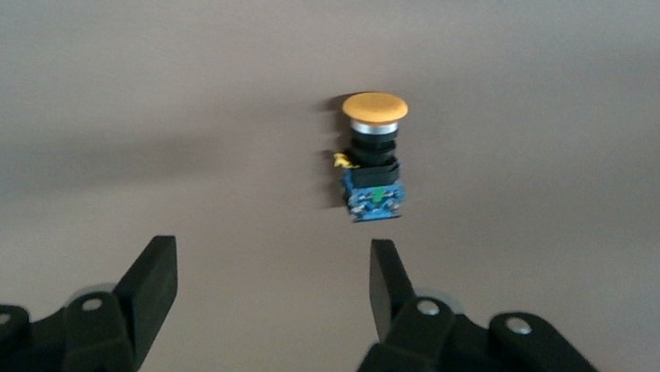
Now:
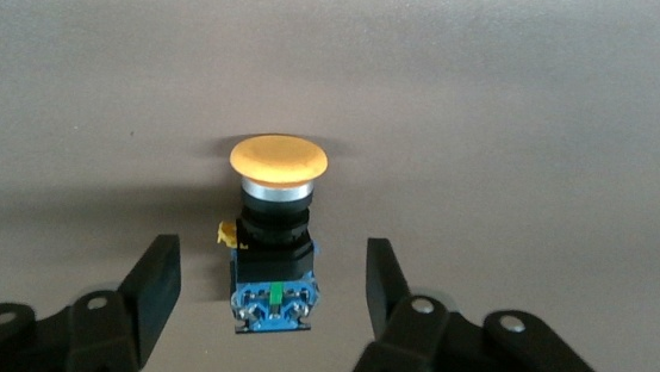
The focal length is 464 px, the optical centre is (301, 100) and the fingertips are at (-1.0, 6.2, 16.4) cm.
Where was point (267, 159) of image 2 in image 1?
[368, 107]
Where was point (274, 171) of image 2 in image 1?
[373, 114]
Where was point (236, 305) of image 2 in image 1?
[352, 204]
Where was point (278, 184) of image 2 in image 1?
[376, 122]
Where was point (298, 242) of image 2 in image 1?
[390, 161]
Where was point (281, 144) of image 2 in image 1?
[376, 98]
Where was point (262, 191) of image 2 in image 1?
[366, 128]
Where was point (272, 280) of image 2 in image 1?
[375, 185]
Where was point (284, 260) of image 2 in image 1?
[381, 173]
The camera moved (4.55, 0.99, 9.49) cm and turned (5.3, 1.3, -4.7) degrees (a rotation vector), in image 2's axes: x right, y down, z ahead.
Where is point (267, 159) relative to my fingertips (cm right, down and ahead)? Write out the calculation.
Match in image 1: (368, 107)
Lens distortion: small
Corrected for the turn = (368, 107) rotated by (-5.3, -1.3, 4.7) degrees = (355, 155)
Parallax in x = 355 - 267 = 88 px
Pixels from centre = 355 - 301 = 54 px
Depth = (focal length * move right - pixels from centre * move ahead) / parallax = (464 * 4.55 - 54 * 9.49) / 88 = (2111.2 - 512.46) / 88 = 1598.74 / 88 = 18.2 cm
Right of the camera = (x - centre x) * depth / focal length = (267 - 301) * 18.2 / 464 = -1.3 cm
Down from the camera = (y - centre y) * depth / focal length = (159 - 100) * 18.2 / 464 = 2.3 cm
From the fingertips = (right, down, depth) - fingertips = (-1.3, 2.3, 18.2) - (-1.0, 6.2, 16.4) = (-0.3, -3.9, 1.8) cm
Would the fingertips close on that exact spot? no
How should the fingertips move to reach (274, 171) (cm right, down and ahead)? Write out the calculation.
Match in image 1: (373, 114)
Lens distortion: small
Corrected for the turn = (373, 114) rotated by (-5.3, -1.3, 4.7) degrees = (360, 163)
Parallax in x = 360 - 274 = 86 px
Pixels from centre = 360 - 301 = 59 px
Depth = (focal length * move right - pixels from centre * move ahead) / parallax = (464 * 4.55 - 59 * 9.49) / 86 = (2111.2 - 559.91) / 86 = 1551.29 / 86 = 18.0 cm
Right of the camera = (x - centre x) * depth / focal length = (274 - 301) * 18.0 / 464 = -1.0 cm
Down from the camera = (y - centre y) * depth / focal length = (171 - 100) * 18.0 / 464 = 2.8 cm
From the fingertips = (right, down, depth) - fingertips = (-1.0, 2.8, 18.0) - (-1.0, 6.2, 16.4) = (0.0, -3.4, 1.6) cm
Would the fingertips close on that exact spot? no
